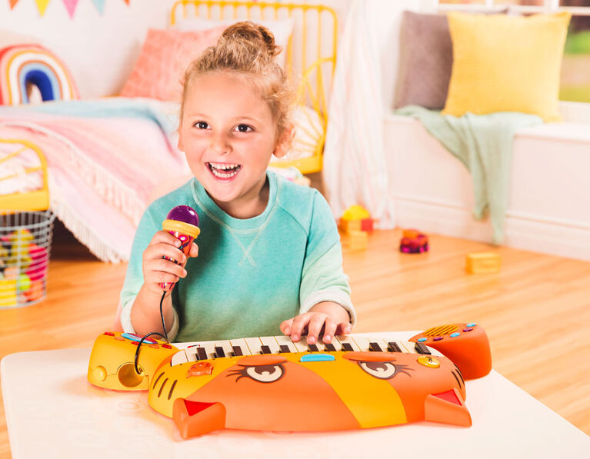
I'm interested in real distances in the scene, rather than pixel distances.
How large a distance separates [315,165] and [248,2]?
103cm

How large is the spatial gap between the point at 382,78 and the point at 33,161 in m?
1.69

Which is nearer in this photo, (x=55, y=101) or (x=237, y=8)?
(x=55, y=101)

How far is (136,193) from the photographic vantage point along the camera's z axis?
109 inches

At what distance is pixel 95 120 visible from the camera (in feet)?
9.53

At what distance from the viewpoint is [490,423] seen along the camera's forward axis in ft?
2.16

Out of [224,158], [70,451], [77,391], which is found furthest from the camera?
[224,158]

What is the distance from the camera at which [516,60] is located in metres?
3.12

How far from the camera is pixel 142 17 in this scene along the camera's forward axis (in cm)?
409

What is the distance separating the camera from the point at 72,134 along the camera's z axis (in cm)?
274

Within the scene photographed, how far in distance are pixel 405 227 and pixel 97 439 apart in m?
2.94

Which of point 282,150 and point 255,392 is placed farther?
point 282,150

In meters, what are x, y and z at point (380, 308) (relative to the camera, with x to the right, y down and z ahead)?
(0.26, 0.24, 2.32)

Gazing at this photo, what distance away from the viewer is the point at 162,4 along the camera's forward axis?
163 inches

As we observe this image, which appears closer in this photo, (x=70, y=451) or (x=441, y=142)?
(x=70, y=451)

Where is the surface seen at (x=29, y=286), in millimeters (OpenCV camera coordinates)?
(-822, 176, 2371)

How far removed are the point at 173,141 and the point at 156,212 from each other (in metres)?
1.93

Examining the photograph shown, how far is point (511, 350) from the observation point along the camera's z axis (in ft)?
6.51

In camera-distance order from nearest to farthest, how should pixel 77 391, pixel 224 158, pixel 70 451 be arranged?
pixel 70 451
pixel 77 391
pixel 224 158

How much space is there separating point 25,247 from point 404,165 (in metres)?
1.72

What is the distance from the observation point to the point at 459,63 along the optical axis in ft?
10.6

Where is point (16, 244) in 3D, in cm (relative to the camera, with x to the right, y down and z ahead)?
(-89, 5, 245)

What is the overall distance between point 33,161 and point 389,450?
7.23ft
